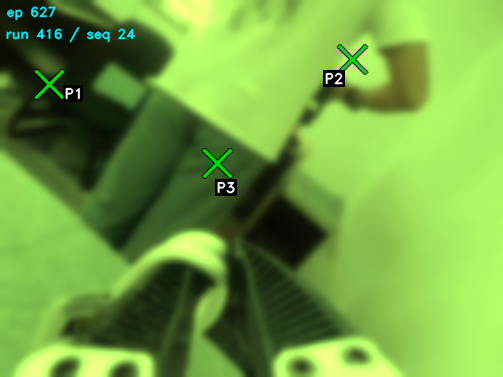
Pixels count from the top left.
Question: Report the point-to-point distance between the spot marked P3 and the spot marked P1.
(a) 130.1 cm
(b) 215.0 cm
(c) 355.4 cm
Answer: a

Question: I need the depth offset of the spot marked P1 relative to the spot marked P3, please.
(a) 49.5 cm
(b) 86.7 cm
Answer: b

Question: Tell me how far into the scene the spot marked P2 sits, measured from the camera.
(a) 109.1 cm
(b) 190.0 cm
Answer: b

